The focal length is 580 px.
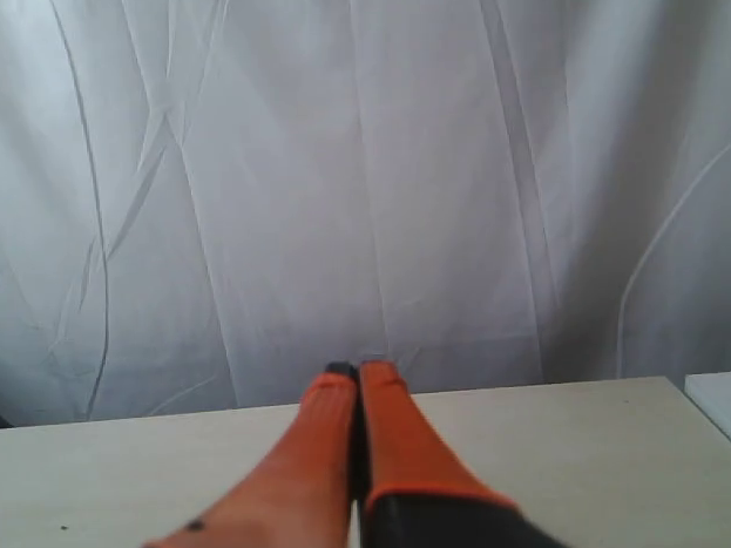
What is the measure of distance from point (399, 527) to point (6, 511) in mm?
744

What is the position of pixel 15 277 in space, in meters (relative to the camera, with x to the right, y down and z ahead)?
(-0.530, 0.005, 0.883)

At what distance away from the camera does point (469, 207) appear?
79.9 cm

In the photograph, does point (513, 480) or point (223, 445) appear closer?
point (513, 480)

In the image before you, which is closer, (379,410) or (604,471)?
(379,410)

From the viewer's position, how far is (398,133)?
0.767 meters

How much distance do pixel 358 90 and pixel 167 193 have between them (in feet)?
1.006

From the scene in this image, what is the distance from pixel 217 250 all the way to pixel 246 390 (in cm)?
23.8

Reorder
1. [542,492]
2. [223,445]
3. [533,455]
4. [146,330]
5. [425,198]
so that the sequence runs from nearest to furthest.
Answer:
[542,492] < [533,455] < [223,445] < [425,198] < [146,330]

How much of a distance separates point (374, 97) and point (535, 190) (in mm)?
251

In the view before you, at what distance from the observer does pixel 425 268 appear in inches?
32.92

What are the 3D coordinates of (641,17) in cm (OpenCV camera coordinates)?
(33.5, -31.3, 69.9)

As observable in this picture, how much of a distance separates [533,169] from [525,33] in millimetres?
173

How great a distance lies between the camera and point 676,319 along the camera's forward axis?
0.851m

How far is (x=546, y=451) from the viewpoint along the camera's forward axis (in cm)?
65.8

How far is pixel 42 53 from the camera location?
0.753 metres

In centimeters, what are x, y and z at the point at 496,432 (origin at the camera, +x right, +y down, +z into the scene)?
(15.6, 18.8, 69.9)

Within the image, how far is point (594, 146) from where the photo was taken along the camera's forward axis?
2.494 feet

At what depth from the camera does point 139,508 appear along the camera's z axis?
2.085 feet

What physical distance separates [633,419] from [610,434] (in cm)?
4.3

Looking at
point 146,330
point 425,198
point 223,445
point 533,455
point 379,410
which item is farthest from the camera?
point 146,330

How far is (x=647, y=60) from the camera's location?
0.717 m

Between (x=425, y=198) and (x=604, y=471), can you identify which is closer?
(x=604, y=471)
